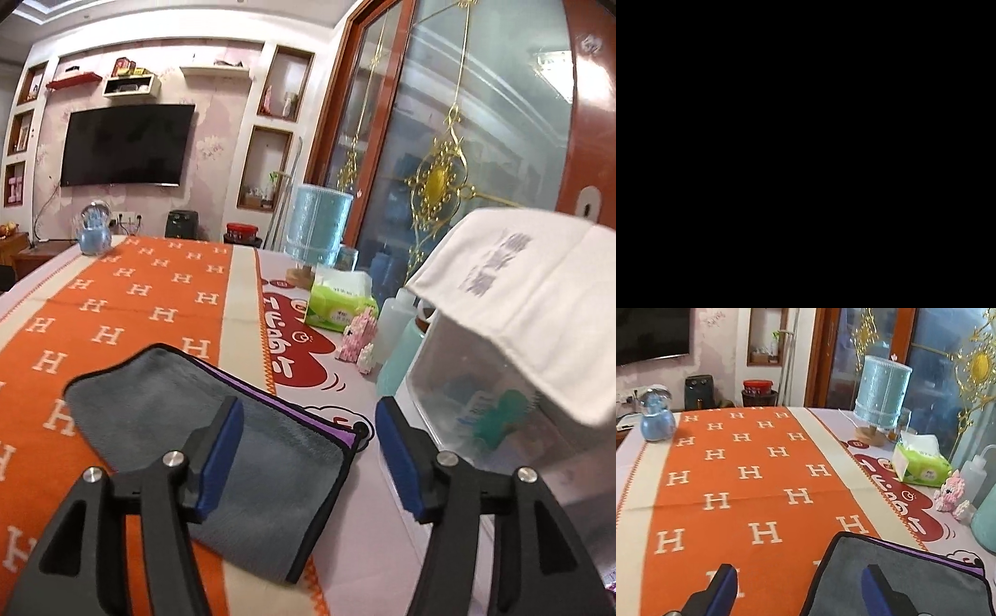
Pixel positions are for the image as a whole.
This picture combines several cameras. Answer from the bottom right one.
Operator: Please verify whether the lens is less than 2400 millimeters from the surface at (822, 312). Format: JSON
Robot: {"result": true}
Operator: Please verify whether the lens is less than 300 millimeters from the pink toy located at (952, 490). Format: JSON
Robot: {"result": false}
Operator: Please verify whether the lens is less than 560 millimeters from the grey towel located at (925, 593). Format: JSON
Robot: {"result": true}
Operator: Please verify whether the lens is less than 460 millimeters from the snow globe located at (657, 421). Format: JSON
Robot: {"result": false}
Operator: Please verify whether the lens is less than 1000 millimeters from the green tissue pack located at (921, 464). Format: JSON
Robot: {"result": true}
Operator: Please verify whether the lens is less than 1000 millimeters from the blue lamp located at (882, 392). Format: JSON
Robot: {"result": true}
